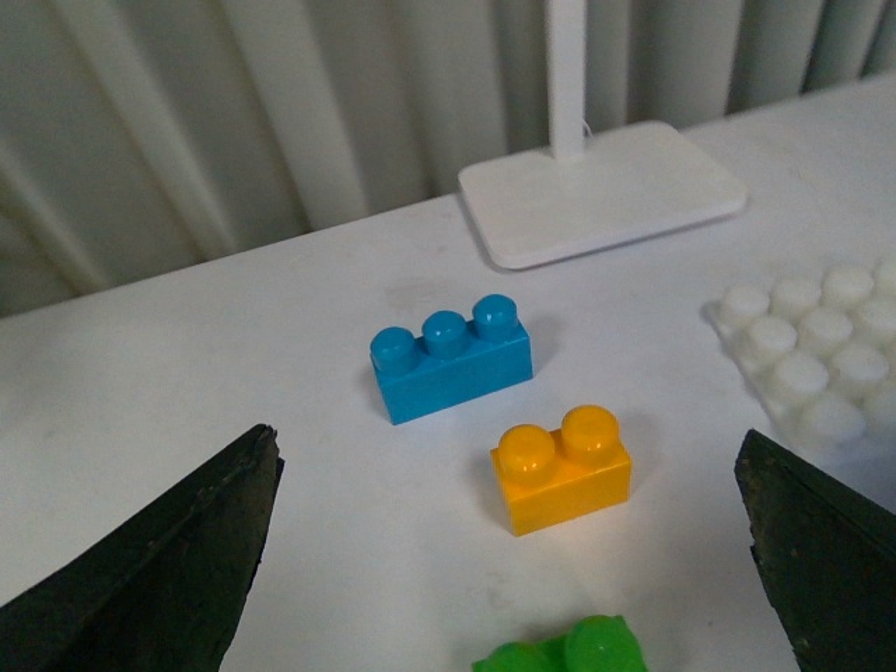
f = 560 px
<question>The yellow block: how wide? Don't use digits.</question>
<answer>six centimetres</answer>
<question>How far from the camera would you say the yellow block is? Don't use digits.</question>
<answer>twenty-seven centimetres</answer>
